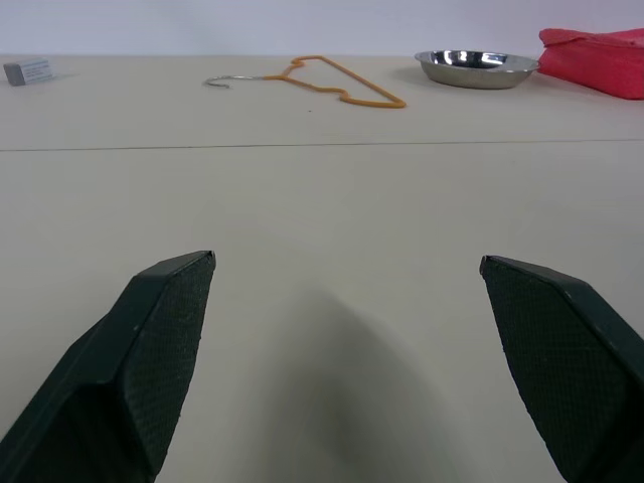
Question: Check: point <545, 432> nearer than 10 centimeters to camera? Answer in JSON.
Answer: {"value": true}

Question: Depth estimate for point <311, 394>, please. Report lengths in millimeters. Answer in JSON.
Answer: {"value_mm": 113}

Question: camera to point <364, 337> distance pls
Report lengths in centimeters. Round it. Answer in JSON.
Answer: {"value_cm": 13}

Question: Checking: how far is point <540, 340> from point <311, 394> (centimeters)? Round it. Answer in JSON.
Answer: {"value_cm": 6}

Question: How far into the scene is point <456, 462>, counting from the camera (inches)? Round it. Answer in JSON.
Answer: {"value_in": 4}

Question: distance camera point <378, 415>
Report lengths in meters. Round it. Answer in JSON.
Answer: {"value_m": 0.11}

